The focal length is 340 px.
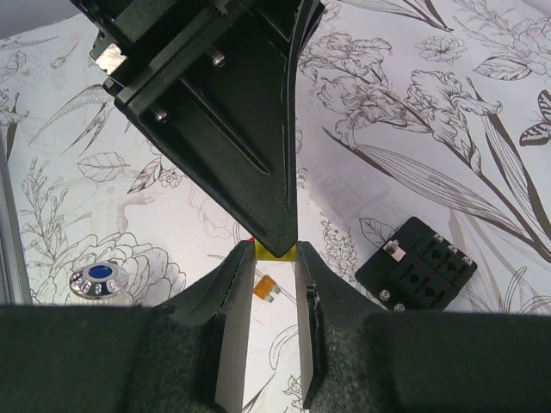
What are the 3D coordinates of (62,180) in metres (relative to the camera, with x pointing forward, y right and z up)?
(0.366, -0.235, 0.031)

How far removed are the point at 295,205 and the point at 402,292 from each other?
0.18m

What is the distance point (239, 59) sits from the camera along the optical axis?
13.0 centimetres

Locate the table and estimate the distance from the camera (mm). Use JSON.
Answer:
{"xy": [413, 113], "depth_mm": 387}

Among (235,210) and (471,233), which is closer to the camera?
(235,210)

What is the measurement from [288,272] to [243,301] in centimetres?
20.8

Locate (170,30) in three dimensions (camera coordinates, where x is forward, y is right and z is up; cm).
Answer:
(12.1, -3.9, 6.4)

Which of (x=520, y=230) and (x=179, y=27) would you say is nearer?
(x=179, y=27)

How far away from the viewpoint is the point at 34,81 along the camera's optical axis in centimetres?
44.6

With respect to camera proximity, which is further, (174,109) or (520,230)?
(520,230)

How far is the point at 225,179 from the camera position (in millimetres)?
136

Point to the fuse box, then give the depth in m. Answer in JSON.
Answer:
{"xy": [415, 262], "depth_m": 0.281}

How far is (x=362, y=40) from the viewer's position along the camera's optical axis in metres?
0.45

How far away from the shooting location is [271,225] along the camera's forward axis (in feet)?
0.46

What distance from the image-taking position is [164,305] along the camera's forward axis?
0.257 ft

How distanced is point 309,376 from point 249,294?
0.04 metres

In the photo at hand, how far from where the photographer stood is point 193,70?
12.6 centimetres

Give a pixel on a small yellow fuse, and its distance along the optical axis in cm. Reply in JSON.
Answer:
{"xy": [287, 255], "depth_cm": 14.8}

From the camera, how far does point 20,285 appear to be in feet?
1.02

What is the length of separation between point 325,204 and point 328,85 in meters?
0.17
